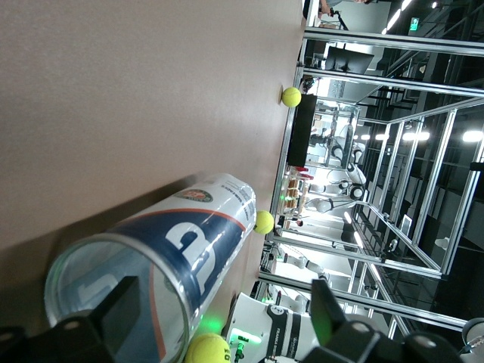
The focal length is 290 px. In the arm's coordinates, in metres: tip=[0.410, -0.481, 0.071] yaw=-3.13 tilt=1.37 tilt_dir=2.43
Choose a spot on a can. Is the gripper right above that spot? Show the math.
Can: pixel (189, 242)
Going straight down, the gripper lands at: (113, 266)
Offset right in the image ~ 0.013 m
Offset up in the image ~ 0.026 m
Image right, in the arm's axes = (cos(yaw), sin(yaw)) = (cos(-3.13), sin(-3.13)) = (-1.000, -0.012)
Image up, in the arm's axes = (-sin(yaw), cos(yaw)) = (0.012, -1.000)
Move = offset right * image right + offset up * image up = 0.013 * (-1.000, -0.012) + 0.026 * (0.012, -1.000) = (-0.013, -0.026) m
Goal = tip + move = (0.410, -0.481) + (-0.013, -0.026) = (0.397, -0.507) m
Length of the move = sqrt((-0.013)**2 + (-0.026)**2) = 0.029 m
Lined up (within 0.02 m)? 0.029 >= 0.02, so no
